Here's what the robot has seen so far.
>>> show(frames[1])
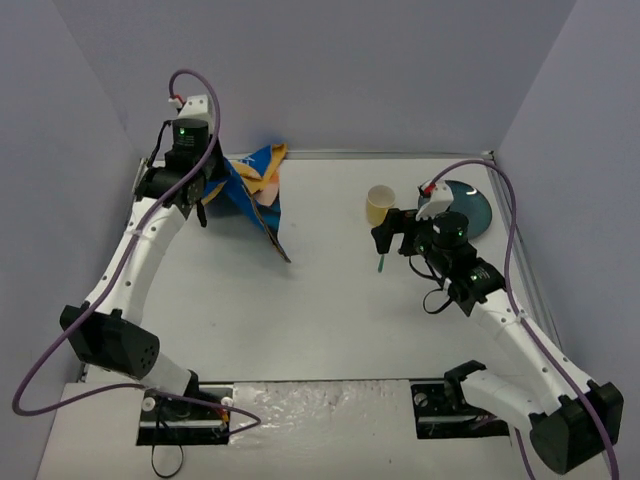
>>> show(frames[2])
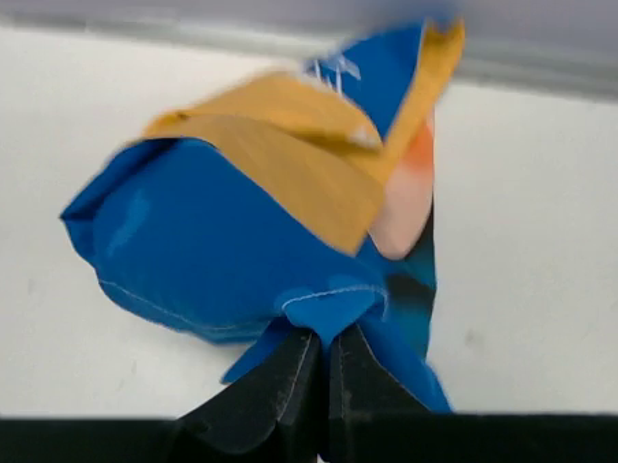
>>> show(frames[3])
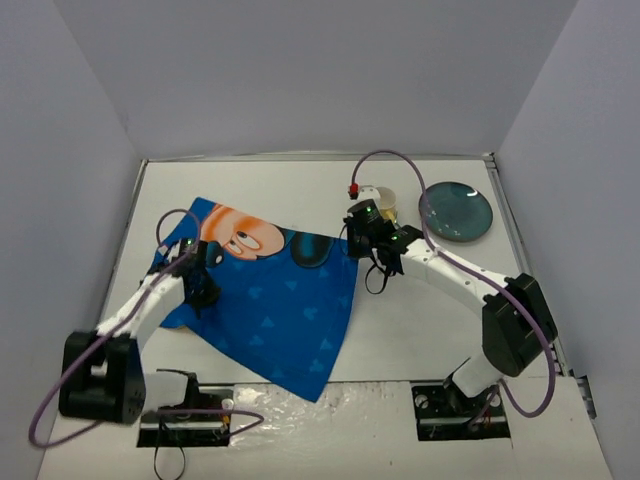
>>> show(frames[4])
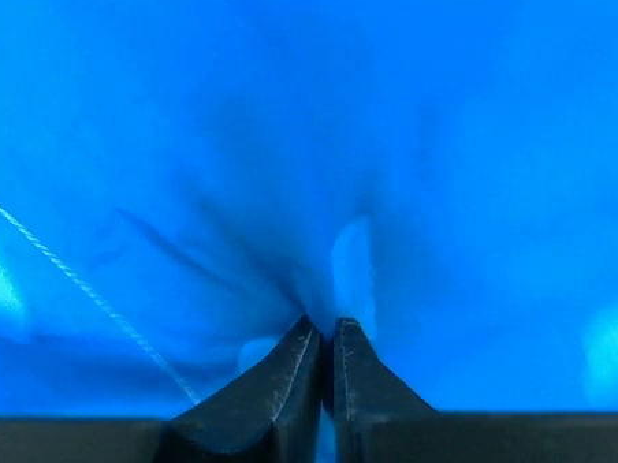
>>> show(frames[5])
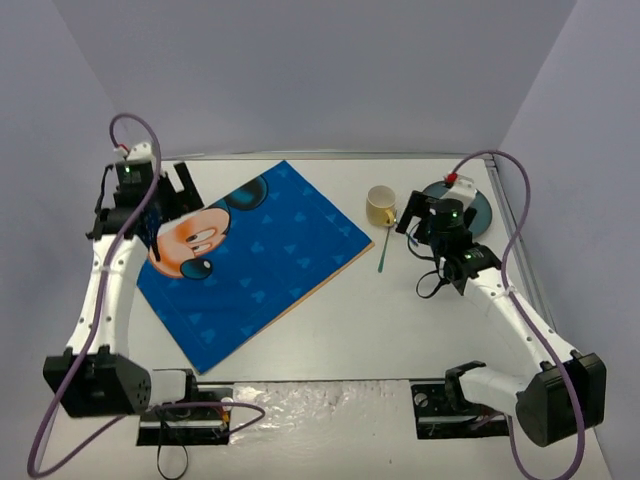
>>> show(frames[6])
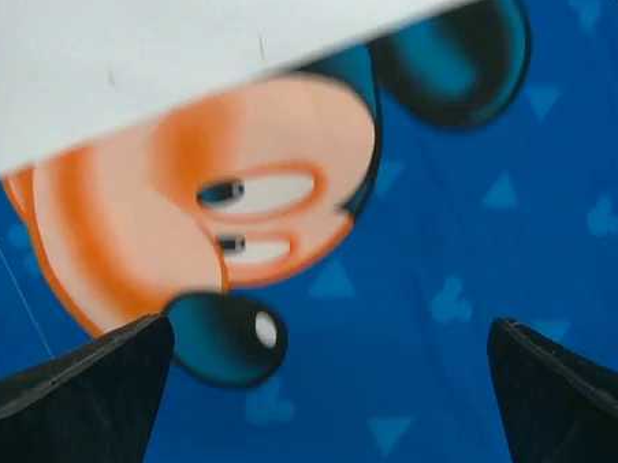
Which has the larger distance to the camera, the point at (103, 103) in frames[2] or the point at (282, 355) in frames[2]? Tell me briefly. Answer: The point at (103, 103) in frames[2], I'd say.
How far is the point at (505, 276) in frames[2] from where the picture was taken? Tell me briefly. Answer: Looks like 0.456m.
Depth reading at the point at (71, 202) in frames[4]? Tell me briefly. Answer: Around 0.154m.
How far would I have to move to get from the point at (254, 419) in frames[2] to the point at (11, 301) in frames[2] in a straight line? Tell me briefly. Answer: roughly 0.434m
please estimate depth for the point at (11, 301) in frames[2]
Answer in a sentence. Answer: The point at (11, 301) in frames[2] sits about 0.442m away.
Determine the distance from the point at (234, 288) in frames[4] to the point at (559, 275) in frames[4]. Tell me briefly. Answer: Around 0.103m, point to point.
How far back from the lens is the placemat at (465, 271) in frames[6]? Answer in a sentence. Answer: It's roughly 0.406m from the lens.
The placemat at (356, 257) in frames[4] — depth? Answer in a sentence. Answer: That's 0.162m.
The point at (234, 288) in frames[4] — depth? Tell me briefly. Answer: Approximately 0.161m.
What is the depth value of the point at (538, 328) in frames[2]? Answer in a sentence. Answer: The point at (538, 328) in frames[2] sits about 0.444m away.
